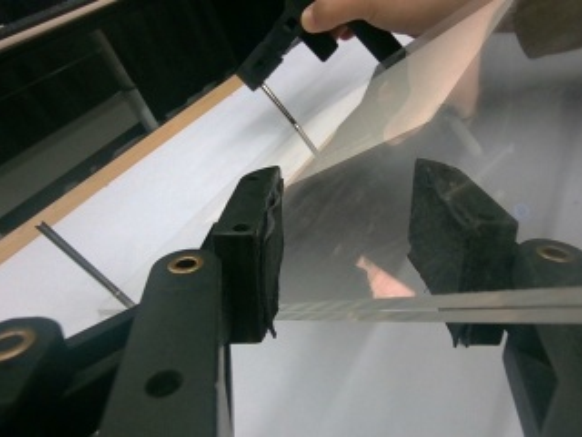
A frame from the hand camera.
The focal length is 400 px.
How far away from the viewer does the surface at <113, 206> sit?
0.39m
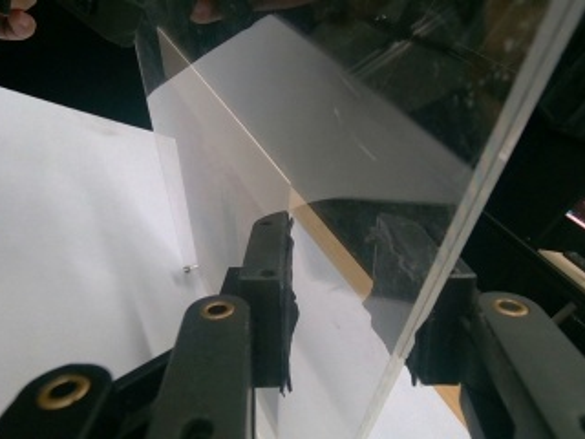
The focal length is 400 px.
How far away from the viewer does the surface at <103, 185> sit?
0.43m
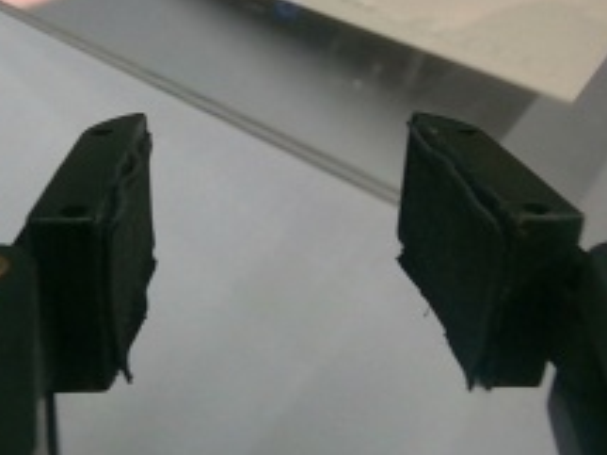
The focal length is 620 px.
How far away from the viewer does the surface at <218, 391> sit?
0.15m
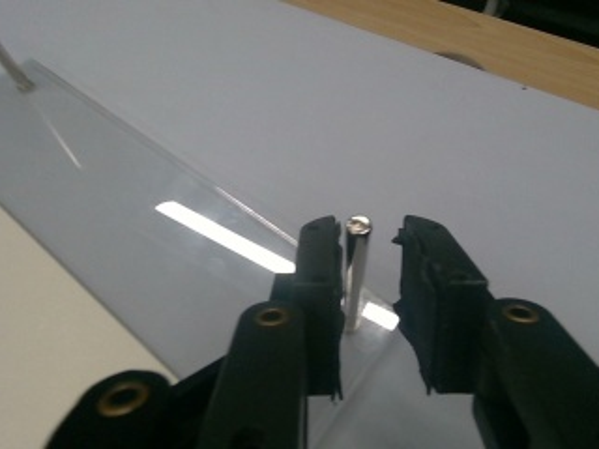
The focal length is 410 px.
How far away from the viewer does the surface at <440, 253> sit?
0.08m
